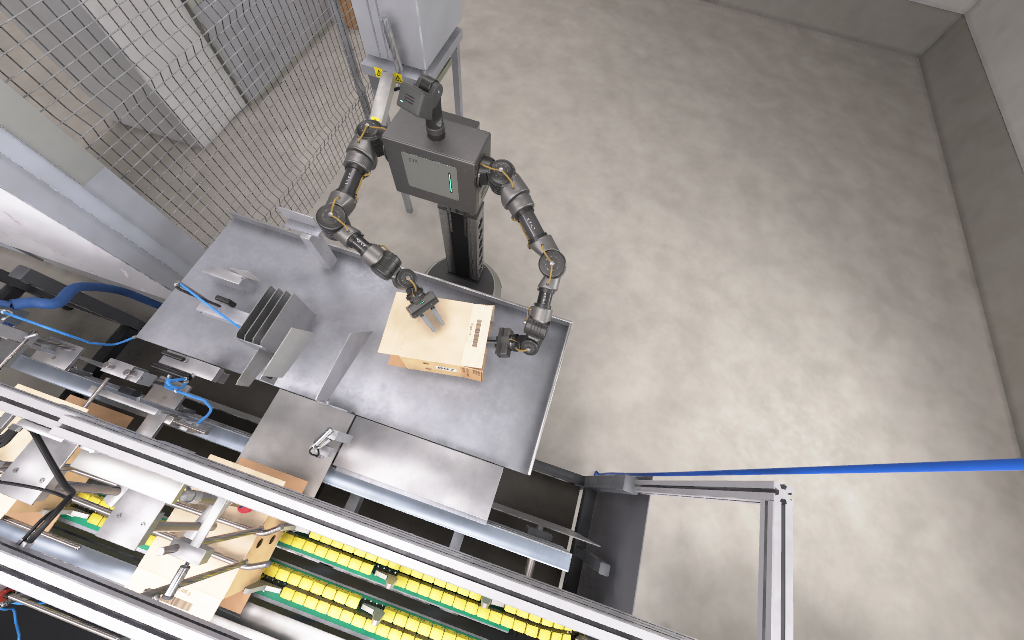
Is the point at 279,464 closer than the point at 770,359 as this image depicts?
Yes

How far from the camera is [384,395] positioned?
1.428 m

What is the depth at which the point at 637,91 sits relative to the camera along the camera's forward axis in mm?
3750

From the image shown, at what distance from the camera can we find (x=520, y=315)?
1.612m

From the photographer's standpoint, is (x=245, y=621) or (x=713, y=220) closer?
(x=245, y=621)

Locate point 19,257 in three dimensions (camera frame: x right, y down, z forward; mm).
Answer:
(-3406, -432, 2510)

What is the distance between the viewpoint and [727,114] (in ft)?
12.176

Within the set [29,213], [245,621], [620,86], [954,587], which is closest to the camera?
[245,621]

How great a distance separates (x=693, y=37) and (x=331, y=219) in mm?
5014

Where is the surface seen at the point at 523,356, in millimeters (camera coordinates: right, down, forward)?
(49, 154, 1536)

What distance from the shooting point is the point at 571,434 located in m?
2.313

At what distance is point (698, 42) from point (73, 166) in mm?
5421

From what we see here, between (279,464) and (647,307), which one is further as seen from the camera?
(647,307)

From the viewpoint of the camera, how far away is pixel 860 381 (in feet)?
8.585

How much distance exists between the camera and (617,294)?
9.038 feet

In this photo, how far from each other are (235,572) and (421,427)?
63.9 centimetres

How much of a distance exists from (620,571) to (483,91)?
394.2 centimetres

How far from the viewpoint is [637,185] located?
3221 millimetres

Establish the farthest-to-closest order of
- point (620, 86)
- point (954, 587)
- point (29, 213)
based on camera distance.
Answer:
point (620, 86) > point (954, 587) > point (29, 213)

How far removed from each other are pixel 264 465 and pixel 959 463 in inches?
66.79

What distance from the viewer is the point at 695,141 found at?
351.1 cm

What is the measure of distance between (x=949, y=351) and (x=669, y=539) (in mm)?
2721

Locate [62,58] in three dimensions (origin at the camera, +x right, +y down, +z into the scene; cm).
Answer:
(-316.7, -184.3, 255.7)
